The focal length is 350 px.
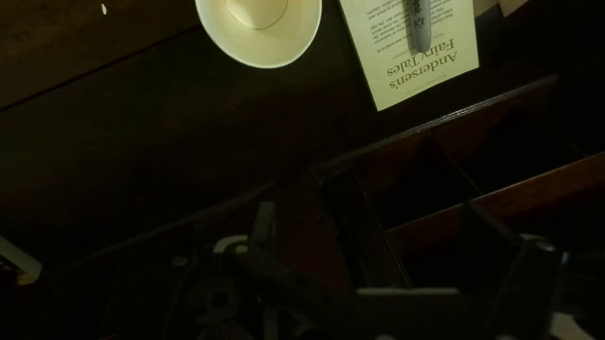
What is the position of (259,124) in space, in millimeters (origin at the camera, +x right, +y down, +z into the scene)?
(-57, -60, 434)

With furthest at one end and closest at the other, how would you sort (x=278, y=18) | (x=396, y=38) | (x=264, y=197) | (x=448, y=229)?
(x=264, y=197)
(x=448, y=229)
(x=396, y=38)
(x=278, y=18)

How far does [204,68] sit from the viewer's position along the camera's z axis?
0.376 m

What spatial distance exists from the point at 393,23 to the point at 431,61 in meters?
0.071

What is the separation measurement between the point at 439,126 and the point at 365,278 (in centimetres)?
25.0

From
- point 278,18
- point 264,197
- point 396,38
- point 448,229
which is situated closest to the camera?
point 278,18

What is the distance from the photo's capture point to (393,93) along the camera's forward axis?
0.421 metres

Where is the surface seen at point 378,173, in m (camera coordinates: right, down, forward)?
(0.110, 0.001, 0.519)

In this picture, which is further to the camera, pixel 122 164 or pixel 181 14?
pixel 122 164

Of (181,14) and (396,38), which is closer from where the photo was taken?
(181,14)

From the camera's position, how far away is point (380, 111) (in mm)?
456

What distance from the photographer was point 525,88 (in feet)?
1.557

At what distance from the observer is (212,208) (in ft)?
1.640

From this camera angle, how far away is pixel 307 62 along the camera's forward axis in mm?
395

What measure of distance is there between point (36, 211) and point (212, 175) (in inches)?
8.96

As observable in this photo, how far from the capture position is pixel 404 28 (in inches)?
14.53

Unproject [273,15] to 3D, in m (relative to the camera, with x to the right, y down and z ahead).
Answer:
(-0.030, -0.152, 0.335)

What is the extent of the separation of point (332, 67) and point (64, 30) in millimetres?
271

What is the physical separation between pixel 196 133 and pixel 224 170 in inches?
2.61

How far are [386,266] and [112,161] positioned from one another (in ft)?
1.136

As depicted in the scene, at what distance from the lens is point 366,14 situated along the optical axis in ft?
1.162

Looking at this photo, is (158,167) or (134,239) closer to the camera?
(158,167)

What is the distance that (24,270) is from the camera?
466 millimetres
